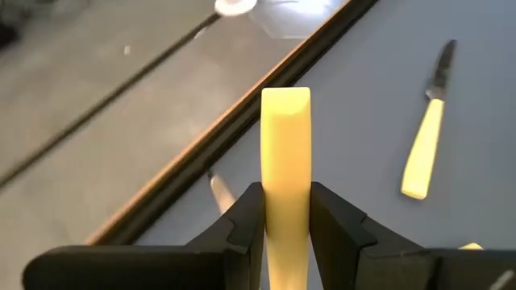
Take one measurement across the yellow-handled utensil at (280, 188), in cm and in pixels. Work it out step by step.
True size ≈ 1.8 cm
Edges: (263, 188), (310, 188)
Size in pixels = 310 - 263 = 47 px
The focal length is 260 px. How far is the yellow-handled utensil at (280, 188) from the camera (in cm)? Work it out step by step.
Depth = focal length * true size / size in pixels = 260 * 1.8 / 47 = 10.0 cm
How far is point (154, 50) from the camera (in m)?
1.697
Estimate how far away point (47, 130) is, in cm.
145.1
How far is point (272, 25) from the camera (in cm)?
167.7
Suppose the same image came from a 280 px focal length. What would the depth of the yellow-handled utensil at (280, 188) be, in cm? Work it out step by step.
Depth = focal length * true size / size in pixels = 280 * 1.8 / 47 = 10.7 cm
